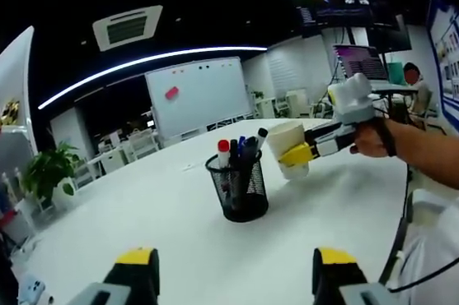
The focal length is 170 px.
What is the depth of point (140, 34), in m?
1.801
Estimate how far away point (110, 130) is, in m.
4.434
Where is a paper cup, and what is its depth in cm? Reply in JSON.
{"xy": [284, 136], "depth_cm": 27.1}
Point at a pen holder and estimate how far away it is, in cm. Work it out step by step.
Position in the image: (239, 185)
Opposite edges: (216, 190), (263, 184)
Size in the image = √((263 − 216)² + (190 − 184)²) = 47 px
True size ≈ 7.3 cm
Depth = focal length × true size / size in the image = 170 × 7.3 / 47 = 26.4 cm
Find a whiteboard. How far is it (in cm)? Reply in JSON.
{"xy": [211, 94], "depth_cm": 140.6}
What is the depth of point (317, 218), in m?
0.231
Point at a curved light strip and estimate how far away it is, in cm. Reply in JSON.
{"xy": [178, 53], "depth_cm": 340.5}
